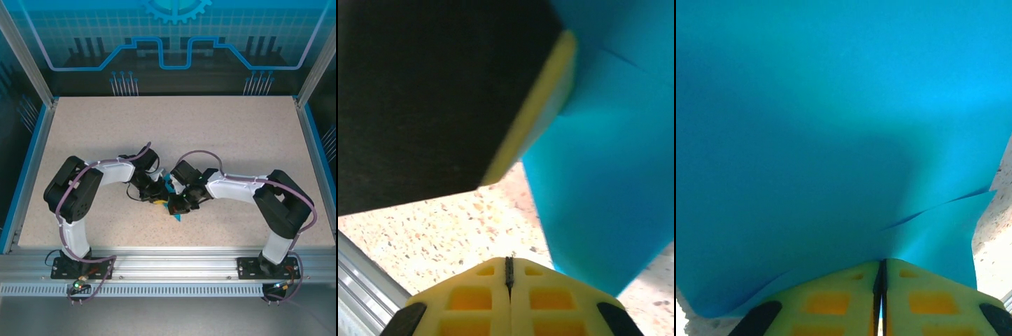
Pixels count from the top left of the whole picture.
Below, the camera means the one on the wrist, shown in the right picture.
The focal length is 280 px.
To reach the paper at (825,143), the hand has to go left.
